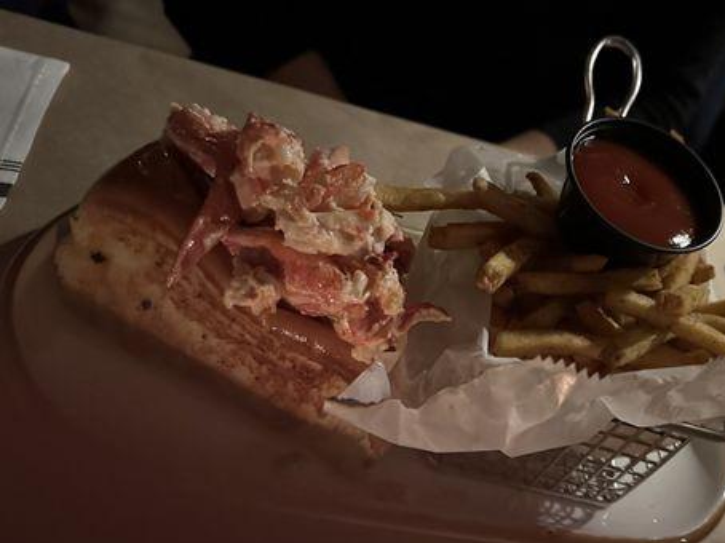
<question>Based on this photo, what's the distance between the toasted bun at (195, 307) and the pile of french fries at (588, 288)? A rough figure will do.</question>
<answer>Roughly 5 inches.</answer>
